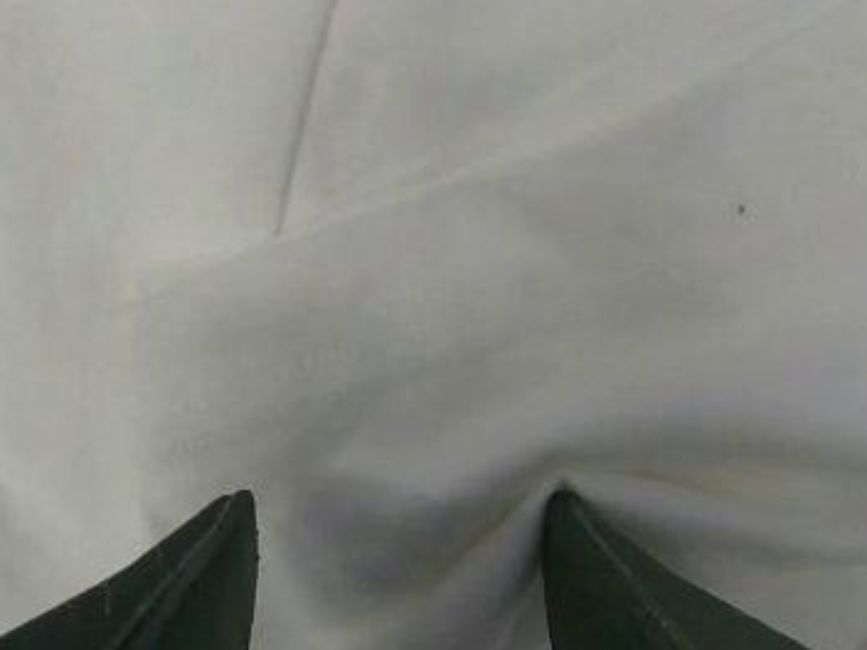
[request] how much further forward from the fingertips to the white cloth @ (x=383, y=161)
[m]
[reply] 0.041 m
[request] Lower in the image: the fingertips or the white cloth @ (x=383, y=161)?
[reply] The fingertips
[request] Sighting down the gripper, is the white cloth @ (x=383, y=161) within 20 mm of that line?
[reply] Nope
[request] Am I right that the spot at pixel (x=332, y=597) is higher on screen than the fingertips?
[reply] Nope
